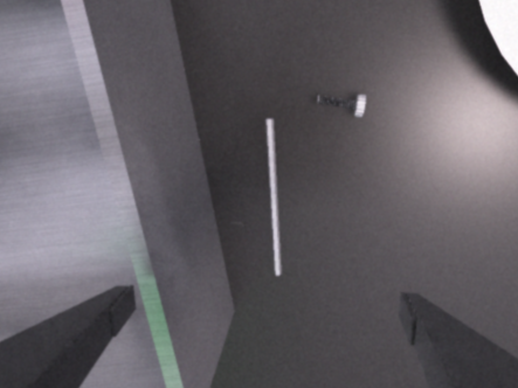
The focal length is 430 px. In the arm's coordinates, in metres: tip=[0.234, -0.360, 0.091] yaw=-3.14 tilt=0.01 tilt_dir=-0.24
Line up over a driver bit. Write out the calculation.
Driver bit: pixel (273, 195)
Where the gripper would land: (284, 206)
Error right in the image ≈ -0.005 m
Error up in the image ≈ 0.007 m
Image right, in the arm's axes = (cos(yaw), sin(yaw)) = (cos(-3.14), sin(-3.14)) = (-1.000, -0.002)
Image up, in the arm's axes = (-sin(yaw), cos(yaw)) = (0.002, -1.000)
Move = error right × image right + error up × image up = -0.005 × (-1.000, -0.002) + 0.007 × (0.002, -1.000) = (0.005, -0.007) m
New position = tip + move = (0.234, -0.360) + (0.005, -0.007) = (0.239, -0.367) m
Length of the move = √(0.005² + (-0.007)²) = 0.009 m
Lined up before the move (within 0.02 m)? 0.009 < 0.02, so yes
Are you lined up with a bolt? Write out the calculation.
Bolt: pixel (346, 103)
Where the gripper would land: (284, 206)
Error right in the image ≈ 0.028 m
Error up in the image ≈ 0.051 m
Image right, in the arm's axes = (cos(yaw), sin(yaw)) = (cos(-3.14), sin(-3.14)) = (-1.000, -0.002)
Image up, in the arm's axes = (-sin(yaw), cos(yaw)) = (0.002, -1.000)
Move = error right × image right + error up × image up = 0.028 × (-1.000, -0.002) + 0.051 × (0.002, -1.000) = (-0.028, -0.051) m
New position = tip + move = (0.234, -0.360) + (-0.028, -0.051) = (0.206, -0.411) m
Length of the move = √((-0.028)² + (-0.051)²) = 0.058 m
Lined up (within 0.02 m)? 0.058 ≥ 0.02, so no
